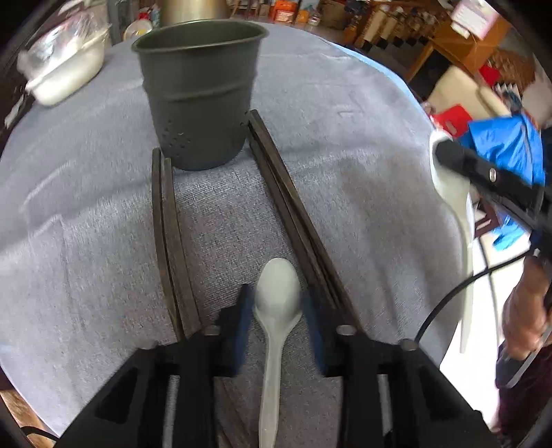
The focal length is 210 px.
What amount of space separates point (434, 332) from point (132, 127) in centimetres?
38.7

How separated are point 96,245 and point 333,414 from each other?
0.231 m

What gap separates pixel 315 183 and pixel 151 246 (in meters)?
0.145

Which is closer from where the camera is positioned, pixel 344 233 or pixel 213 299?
pixel 213 299

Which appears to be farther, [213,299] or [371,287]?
[371,287]

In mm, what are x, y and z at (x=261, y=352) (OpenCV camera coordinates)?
(-9, 77, 127)

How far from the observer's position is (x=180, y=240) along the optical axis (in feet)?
0.444

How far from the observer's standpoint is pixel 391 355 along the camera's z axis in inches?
2.41

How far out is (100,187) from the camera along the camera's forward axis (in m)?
0.143

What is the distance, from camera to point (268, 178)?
16.1 centimetres

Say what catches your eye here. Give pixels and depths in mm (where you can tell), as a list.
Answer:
- dark green utensil cup [198,97]
- grey tablecloth [345,155]: 204 mm

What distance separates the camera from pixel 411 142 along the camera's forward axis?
0.246 meters

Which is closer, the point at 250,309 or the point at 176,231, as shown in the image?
the point at 250,309

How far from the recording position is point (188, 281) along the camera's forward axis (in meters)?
0.129

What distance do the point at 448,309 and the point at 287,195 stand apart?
21.3 centimetres

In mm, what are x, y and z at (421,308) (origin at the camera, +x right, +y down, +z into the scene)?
(141, 70, 160)

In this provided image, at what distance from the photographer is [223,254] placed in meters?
0.145

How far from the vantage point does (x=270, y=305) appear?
0.394 feet
